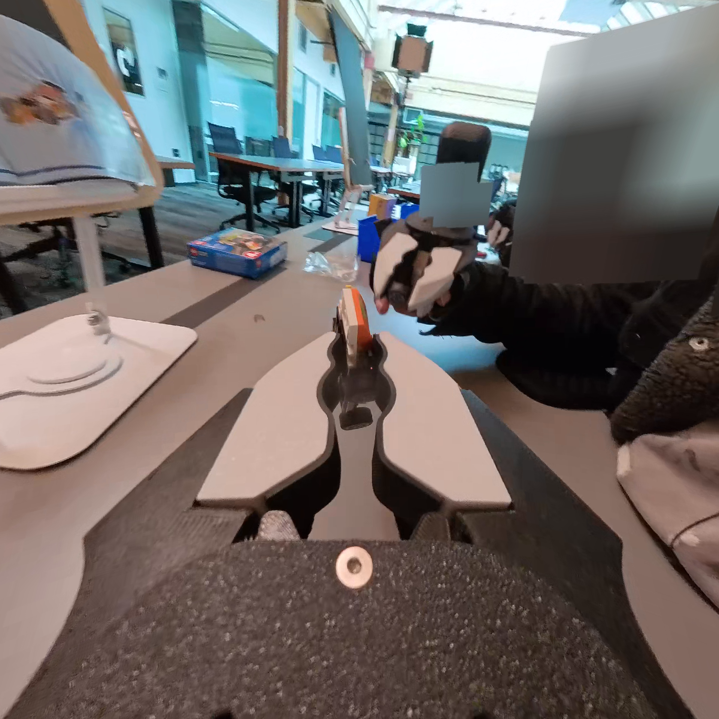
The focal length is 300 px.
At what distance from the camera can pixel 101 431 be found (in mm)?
257

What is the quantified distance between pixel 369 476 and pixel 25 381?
1.094ft

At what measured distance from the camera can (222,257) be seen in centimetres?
58.6

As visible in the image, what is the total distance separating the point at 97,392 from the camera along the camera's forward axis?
0.958 ft

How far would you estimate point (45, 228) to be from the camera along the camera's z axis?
2462mm

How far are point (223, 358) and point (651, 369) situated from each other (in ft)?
1.51

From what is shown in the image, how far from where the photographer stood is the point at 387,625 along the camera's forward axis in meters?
0.04

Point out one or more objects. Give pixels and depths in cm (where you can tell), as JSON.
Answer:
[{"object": "clear plastic bag", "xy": [330, 266]}, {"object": "blue box", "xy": [237, 252], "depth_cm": 58.2}, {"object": "lego car", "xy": [353, 322], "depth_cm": 11.2}]

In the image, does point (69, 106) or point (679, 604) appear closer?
point (679, 604)

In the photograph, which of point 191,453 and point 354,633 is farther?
point 191,453

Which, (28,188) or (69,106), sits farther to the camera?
(69,106)

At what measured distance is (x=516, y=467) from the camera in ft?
0.23

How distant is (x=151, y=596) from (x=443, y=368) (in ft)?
1.37

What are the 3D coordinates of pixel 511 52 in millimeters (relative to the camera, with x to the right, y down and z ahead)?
(2417, -4885, 4802)

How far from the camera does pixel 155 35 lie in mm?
4385

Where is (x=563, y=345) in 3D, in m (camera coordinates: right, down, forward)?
(0.283, -0.019, 0.419)

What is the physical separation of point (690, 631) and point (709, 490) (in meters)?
0.10

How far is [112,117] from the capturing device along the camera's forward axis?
28.9cm
